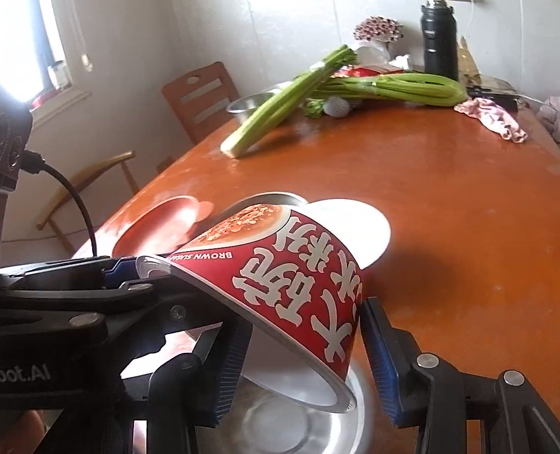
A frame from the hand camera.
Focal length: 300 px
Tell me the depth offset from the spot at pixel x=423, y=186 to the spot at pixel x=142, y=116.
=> 87.0 centimetres
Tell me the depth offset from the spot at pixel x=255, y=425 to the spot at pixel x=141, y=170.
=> 110.9 centimetres
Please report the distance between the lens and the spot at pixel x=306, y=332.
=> 7.7 centimetres
